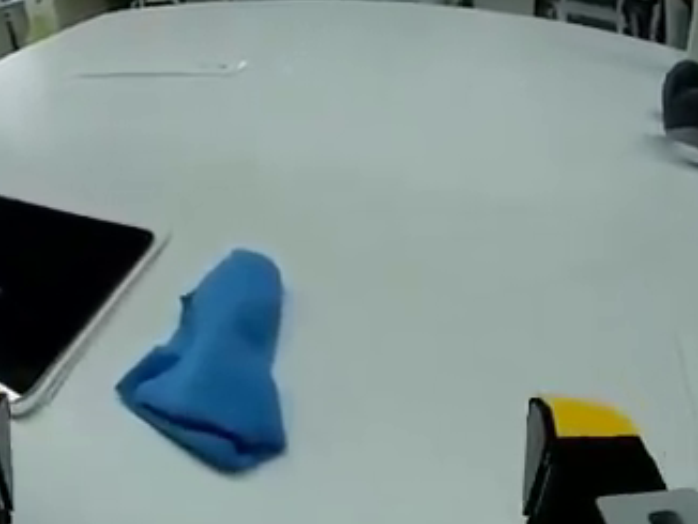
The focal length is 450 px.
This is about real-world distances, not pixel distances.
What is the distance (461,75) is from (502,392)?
18.66 inches

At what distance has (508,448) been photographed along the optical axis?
19.2cm

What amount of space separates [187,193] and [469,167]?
0.784 ft

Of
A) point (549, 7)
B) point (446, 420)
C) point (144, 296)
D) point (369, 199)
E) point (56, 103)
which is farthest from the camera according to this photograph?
point (549, 7)

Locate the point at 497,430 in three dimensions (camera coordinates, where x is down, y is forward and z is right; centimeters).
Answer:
(8.1, 19.9, 7.4)

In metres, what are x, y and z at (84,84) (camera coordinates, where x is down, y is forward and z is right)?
(-0.272, 0.570, -0.403)

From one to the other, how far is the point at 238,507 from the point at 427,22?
3.005 ft

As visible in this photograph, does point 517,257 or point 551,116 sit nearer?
point 517,257

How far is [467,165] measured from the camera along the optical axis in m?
0.379

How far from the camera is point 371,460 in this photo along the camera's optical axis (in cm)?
18.8

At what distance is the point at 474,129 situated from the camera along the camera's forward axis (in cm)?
43.4

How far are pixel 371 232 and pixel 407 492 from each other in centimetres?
17.8

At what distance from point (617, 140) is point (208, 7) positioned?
1070 mm

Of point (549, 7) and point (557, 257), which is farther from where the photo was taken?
point (549, 7)

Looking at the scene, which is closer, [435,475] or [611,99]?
[435,475]

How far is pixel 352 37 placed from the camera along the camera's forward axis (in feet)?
2.357

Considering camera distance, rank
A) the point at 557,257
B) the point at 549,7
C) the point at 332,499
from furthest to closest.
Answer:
the point at 549,7, the point at 557,257, the point at 332,499

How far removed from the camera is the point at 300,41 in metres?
0.697

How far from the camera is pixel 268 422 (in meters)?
0.183

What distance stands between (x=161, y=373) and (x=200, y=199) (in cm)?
17.0

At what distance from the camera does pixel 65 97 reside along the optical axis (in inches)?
20.80

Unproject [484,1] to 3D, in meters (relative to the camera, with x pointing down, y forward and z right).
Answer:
(-1.566, 2.410, 0.942)

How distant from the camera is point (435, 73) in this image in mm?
569
